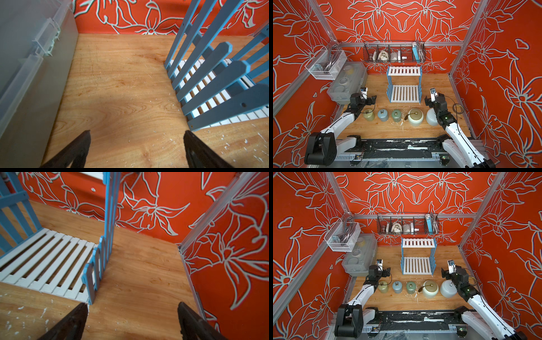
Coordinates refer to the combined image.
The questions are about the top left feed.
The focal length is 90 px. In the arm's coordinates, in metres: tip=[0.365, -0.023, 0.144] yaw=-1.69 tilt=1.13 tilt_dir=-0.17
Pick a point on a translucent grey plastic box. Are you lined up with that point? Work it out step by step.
Translucent grey plastic box: pixel (29, 87)
Going straight down, the gripper lands at: (129, 147)
Gap right in the picture: about -0.151 m
Gap up in the picture: about 0.057 m
Picture right, in the arm's axes = (cos(yaw), sin(yaw)) = (cos(-1.69), sin(-1.69)) = (-0.119, -0.993)
Picture up, in the arm's axes = (-sin(yaw), cos(yaw)) = (0.993, -0.119)
Move = gap right * picture right + gap up * picture up = -0.151 * (-0.119, -0.993) + 0.057 * (0.993, -0.119) = (0.075, 0.143) m
New position = tip + move = (0.365, -0.023) + (0.075, 0.143) = (0.440, 0.120) m
Distance to move = sqrt(0.075^2 + 0.143^2) = 0.161 m
Lined up (within 0.02 m)? 0.161 >= 0.02, so no
